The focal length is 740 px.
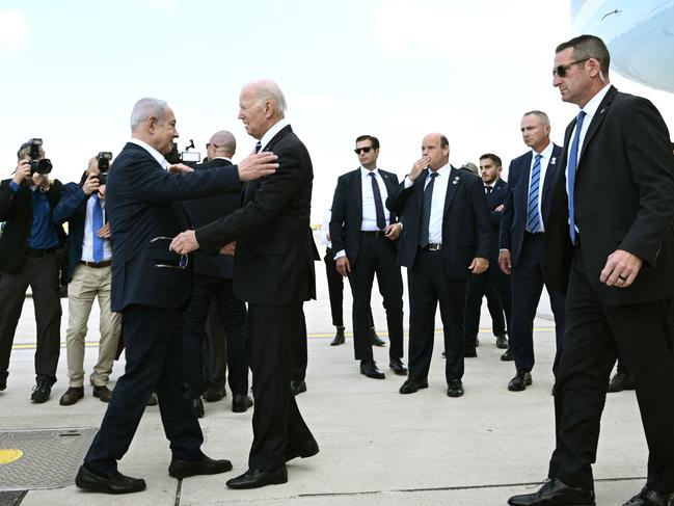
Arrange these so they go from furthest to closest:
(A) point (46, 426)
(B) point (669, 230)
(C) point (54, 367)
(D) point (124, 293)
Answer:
(C) point (54, 367) > (A) point (46, 426) > (D) point (124, 293) > (B) point (669, 230)

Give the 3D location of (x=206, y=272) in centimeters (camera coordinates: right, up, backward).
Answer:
(-88, -13, -495)

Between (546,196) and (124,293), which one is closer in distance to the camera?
(124,293)

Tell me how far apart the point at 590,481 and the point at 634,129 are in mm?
1418

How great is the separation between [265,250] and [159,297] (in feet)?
1.75

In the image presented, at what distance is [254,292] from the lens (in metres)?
3.44

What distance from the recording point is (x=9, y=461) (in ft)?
12.6

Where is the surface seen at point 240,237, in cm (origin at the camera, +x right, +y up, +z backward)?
(-44, 7, -340)

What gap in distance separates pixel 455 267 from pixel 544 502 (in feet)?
8.88

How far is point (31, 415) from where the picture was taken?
4990 millimetres

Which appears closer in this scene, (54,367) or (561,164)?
(561,164)

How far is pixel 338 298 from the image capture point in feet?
27.3

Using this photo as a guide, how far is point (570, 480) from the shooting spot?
9.76ft

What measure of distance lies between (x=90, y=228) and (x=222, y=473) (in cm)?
253

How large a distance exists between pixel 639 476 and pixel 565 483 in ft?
2.23

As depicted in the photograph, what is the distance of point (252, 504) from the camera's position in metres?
3.16

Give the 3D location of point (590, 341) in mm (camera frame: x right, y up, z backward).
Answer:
(1032, -359, -3011)

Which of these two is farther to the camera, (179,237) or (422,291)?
(422,291)

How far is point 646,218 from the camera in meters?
2.75

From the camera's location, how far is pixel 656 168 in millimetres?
2792

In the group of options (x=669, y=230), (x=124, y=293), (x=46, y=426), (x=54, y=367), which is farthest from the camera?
(x=54, y=367)

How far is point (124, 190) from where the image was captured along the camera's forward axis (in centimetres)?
345

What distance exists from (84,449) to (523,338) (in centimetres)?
325
